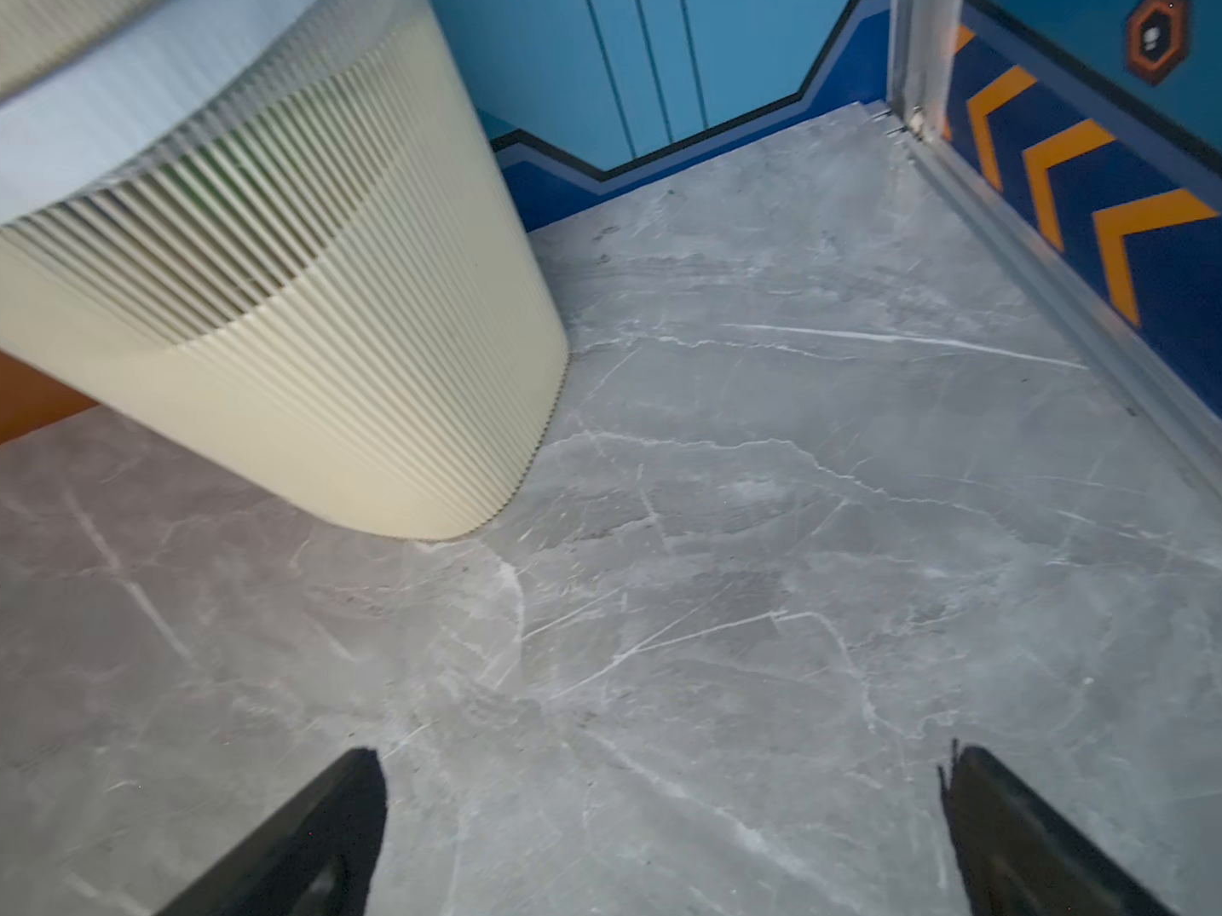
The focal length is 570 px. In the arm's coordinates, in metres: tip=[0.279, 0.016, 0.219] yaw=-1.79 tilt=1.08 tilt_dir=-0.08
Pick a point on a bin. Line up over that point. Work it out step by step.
Bin: pixel (219, 221)
Spot straight below the gripper: (776, 831)
Error right in the image ≈ -0.154 m
Error up in the image ≈ 0.167 m
Image right, in the arm's axes = (cos(yaw), sin(yaw)) = (cos(-1.79), sin(-1.79)) = (-0.217, -0.976)
Image up, in the arm's axes = (-sin(yaw), cos(yaw)) = (0.976, -0.217)
Move = error right × image right + error up × image up = -0.154 × (-0.217, -0.976) + 0.167 × (0.976, -0.217) = (0.196, 0.114) m
Goal = tip + move = (0.279, 0.016) + (0.196, 0.114) = (0.475, 0.130) m
Length of the move = √(0.196² + 0.114²) = 0.227 m
Lined up before moving (within 0.02 m)? 0.227 ≥ 0.02, so no
